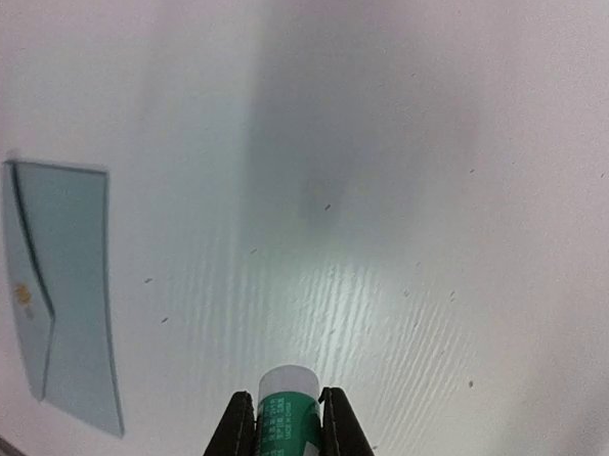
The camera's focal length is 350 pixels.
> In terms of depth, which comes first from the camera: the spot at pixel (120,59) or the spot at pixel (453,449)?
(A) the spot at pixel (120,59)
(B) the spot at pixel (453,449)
(A) the spot at pixel (120,59)
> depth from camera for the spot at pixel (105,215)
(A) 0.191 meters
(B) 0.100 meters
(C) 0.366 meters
(A) 0.191 meters
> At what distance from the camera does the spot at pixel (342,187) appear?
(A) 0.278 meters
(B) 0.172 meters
(B) 0.172 meters
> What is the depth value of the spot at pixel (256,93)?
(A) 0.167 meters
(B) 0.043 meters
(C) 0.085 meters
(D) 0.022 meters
(A) 0.167 meters
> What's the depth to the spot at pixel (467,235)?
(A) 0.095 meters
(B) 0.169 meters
(B) 0.169 meters
